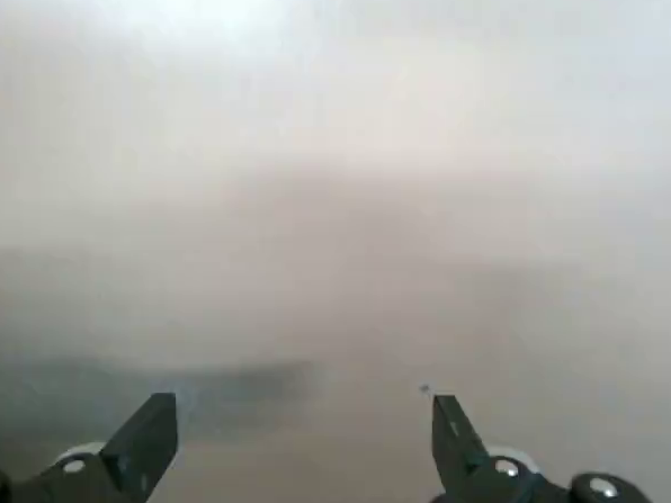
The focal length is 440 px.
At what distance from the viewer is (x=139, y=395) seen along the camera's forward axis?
23.2cm

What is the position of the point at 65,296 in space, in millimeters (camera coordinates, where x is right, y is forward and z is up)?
(-137, 219, -23)

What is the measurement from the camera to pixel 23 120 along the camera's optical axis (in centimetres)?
19.9

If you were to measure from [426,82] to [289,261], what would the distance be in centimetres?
10.3

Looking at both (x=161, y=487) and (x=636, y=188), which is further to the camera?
(x=161, y=487)

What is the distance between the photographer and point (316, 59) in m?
0.192

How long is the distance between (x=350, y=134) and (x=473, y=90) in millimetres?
57

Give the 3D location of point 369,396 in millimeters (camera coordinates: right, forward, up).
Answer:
(18, 231, -77)

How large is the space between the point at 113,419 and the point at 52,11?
20.2 centimetres

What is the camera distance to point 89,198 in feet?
0.679

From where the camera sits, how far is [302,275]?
21.6 cm

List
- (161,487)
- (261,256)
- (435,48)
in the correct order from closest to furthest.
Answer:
(435,48) < (261,256) < (161,487)

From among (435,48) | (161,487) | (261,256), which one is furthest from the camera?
(161,487)

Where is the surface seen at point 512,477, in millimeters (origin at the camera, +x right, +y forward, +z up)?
(37, 91, -48)

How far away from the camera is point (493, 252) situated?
212 mm

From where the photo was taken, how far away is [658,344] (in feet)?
0.732

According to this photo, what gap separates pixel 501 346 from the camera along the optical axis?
224mm

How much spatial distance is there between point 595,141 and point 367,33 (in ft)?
0.373

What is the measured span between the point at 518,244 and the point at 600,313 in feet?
0.188

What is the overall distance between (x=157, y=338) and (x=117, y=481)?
128mm

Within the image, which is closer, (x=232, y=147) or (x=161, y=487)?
(x=232, y=147)

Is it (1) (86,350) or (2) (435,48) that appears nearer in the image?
(2) (435,48)

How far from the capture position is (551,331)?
22.2cm
